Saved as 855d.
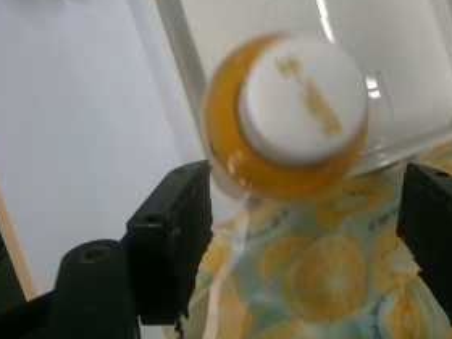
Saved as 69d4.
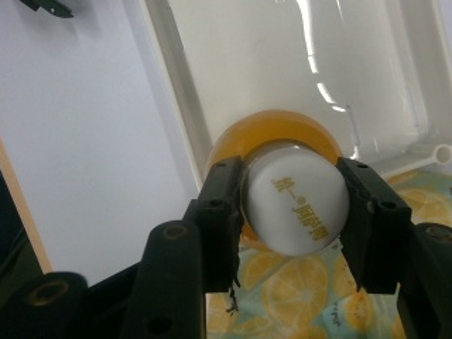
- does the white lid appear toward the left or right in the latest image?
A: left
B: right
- B
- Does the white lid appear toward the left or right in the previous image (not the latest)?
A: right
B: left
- A
